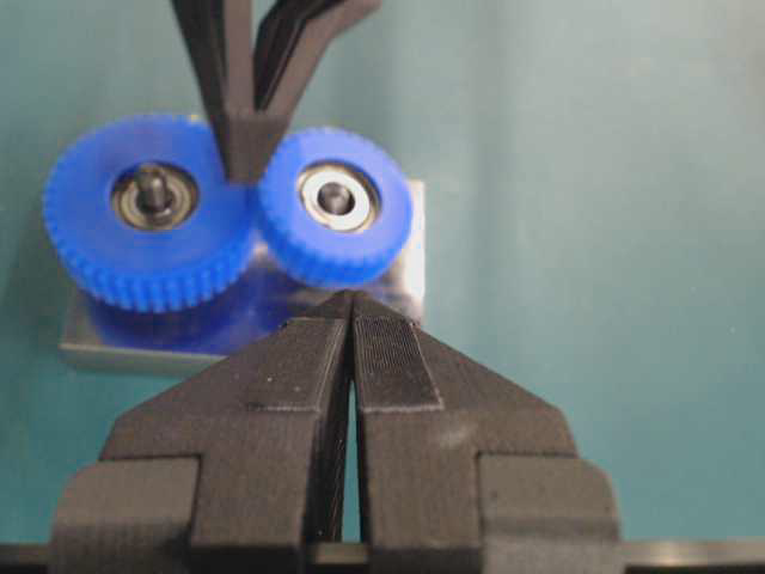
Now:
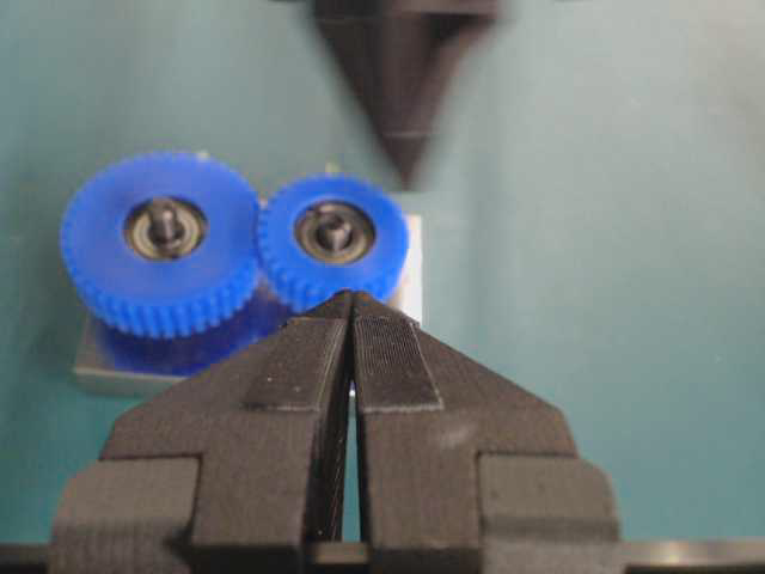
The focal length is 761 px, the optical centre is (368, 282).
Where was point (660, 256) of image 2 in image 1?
[669, 221]
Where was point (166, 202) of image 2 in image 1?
[155, 169]
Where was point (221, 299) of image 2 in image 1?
[216, 270]
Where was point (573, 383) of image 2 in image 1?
[580, 354]
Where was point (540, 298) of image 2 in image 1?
[546, 266]
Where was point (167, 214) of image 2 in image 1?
[157, 182]
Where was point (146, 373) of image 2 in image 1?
[137, 348]
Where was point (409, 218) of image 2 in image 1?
[411, 183]
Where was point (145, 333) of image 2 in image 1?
[133, 306]
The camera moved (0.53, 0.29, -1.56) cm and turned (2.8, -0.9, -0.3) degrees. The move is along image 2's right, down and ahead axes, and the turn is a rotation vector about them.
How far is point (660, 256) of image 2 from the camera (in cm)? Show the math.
In image 1: (669, 221)
Lens distortion: small
With the camera's turn undone = (669, 221) rotated by (-2.8, 0.9, 0.3) degrees = (682, 260)
Parallax in x = 682 - 660 = 22 px
Pixels from centre = 682 - 368 = 314 px
Depth = (focal length · move right - pixels from centre · move ahead) / parallax = (761 · 0.53 - 314 · (-1.56)) / 22 = (403.33 - (-489.84)) / 22 = 893.17 / 22 = 40.6 cm
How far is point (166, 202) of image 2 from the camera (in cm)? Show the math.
In image 1: (155, 169)
Lens distortion: small
With the camera's turn undone = (155, 169) rotated by (-2.8, 0.9, 0.3) degrees = (170, 206)
Parallax in x = 170 - 166 = 4 px, too small to triangulate
Depth ≈ 29.9 cm
